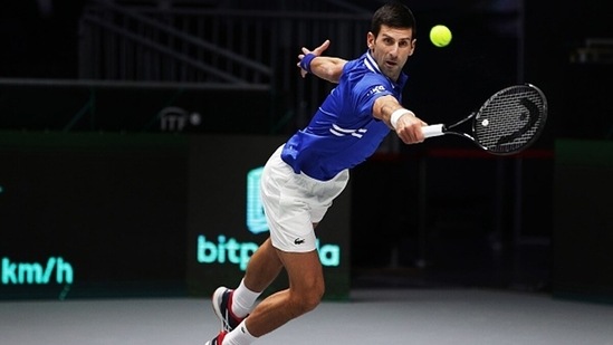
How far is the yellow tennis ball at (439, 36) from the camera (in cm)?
1202.3
